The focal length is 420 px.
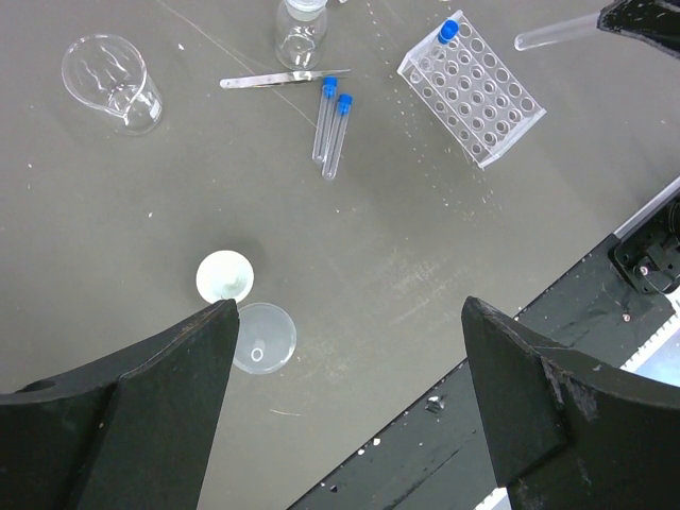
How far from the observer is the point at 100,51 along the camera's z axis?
12.19 inches

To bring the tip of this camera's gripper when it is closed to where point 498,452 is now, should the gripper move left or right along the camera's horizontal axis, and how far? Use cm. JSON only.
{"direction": "right", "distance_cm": 4.1}

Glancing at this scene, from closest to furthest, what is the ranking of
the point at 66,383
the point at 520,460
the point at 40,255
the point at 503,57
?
the point at 66,383, the point at 520,460, the point at 40,255, the point at 503,57

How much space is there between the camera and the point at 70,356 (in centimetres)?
34.8

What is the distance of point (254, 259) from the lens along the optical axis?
15.04 inches

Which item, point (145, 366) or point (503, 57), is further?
point (503, 57)

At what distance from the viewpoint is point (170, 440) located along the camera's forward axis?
0.10 metres

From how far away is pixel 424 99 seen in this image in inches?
16.71

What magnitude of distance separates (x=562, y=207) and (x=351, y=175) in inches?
9.20

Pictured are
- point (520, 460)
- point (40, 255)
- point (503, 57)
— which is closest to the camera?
point (520, 460)

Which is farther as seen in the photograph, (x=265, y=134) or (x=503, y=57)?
(x=503, y=57)

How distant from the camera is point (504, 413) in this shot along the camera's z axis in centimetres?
10.7

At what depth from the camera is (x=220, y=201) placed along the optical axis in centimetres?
38.0

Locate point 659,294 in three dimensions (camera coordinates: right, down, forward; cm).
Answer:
(34.4, 4.3, 45.0)

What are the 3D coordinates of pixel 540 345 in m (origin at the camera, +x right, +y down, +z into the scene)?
(0.046, 0.021, 0.097)

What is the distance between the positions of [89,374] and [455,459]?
0.39m

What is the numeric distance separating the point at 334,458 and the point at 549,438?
0.34 m

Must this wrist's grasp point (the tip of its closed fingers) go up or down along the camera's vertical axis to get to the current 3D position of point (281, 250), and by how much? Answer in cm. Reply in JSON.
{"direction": "up", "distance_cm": 2.4}

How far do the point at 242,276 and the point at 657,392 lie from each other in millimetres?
313

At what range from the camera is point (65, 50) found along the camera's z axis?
36.6 cm

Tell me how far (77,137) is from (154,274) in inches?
5.47

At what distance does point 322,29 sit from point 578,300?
37.1cm

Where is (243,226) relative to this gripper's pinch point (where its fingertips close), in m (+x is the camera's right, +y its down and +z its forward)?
(-0.094, -0.046, 0.233)

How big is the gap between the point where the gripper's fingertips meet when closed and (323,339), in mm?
247

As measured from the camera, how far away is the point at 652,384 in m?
0.07

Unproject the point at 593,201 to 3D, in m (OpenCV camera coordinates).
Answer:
(0.272, -0.060, 0.452)

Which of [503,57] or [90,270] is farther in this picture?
[503,57]
